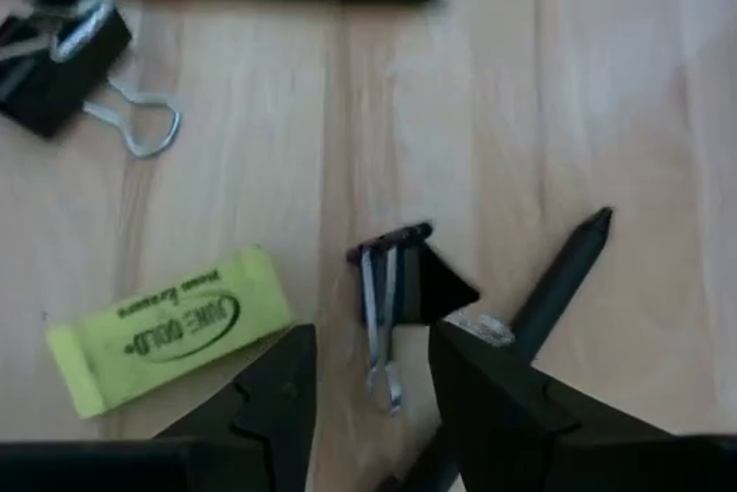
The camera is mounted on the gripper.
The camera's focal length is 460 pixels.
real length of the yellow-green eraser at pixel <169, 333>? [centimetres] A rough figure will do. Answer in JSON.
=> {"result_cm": 5}
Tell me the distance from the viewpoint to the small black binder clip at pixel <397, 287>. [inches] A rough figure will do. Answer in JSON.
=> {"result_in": 4}
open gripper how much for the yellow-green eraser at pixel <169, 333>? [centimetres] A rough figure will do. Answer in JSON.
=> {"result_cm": 2}
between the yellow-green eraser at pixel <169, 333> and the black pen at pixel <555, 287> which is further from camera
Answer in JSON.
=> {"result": "black pen"}
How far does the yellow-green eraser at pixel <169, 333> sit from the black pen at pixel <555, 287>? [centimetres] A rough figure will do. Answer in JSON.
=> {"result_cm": 10}
